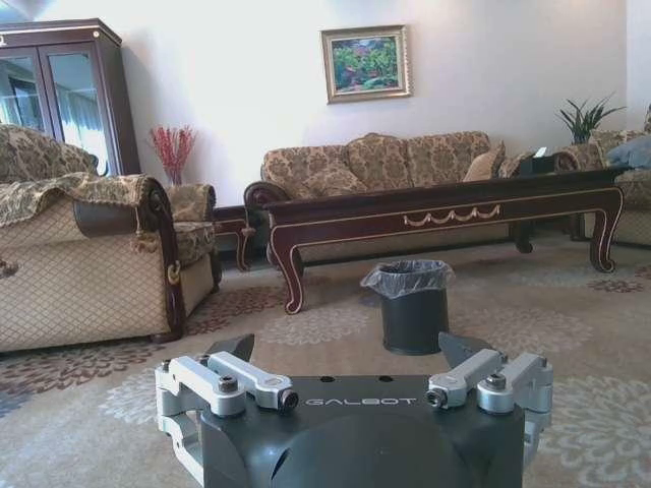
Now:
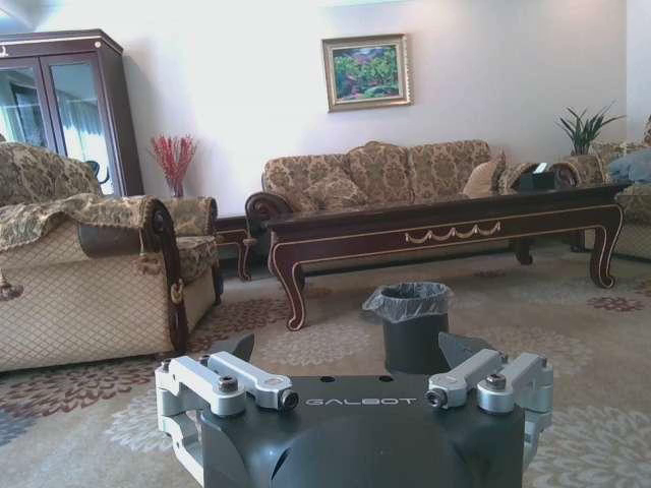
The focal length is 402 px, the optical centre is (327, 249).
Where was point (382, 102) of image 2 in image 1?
[382, 93]
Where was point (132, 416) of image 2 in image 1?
[127, 392]
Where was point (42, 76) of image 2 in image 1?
[40, 66]
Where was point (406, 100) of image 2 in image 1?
[405, 91]
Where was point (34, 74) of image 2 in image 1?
[32, 65]
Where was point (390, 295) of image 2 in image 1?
[388, 271]
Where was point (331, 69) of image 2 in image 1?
[330, 61]
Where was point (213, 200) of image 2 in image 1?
[211, 188]
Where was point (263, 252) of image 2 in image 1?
[262, 243]
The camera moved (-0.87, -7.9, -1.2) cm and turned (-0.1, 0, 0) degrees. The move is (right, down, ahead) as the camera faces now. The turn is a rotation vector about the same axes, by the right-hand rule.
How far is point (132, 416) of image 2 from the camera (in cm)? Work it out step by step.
In image 1: (127, 392)
Lens distortion: small
Without the rotation = (127, 392) rotated by (0.1, 0, 0) degrees = (127, 391)
Parallax in y = 391 - 416 = -25 px
Pixels from centre = 391 - 249 = 142 px
Depth = (focal length * move down - pixels from centre * move ahead) / parallax = (402 * (-7.9) - 142 * (-1.2)) / (-25) = (-3175.8 - (-170.4)) / (-25) = -3005.4 / (-25) = 120.2 cm
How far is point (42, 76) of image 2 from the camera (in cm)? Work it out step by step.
In image 1: (40, 66)
Lens distortion: small
Without the rotation = (40, 66) rotated by (0.1, 0, 0) degrees = (40, 65)
Parallax in y = 65 - 76 = -11 px
Pixels from centre = 65 - 249 = -184 px
Depth = (focal length * move down - pixels from centre * move ahead) / parallax = (402 * (-7.9) - (-184) * (-1.2)) / (-11) = (-3175.8 - 220.8) / (-11) = -3396.6 / (-11) = 308.8 cm
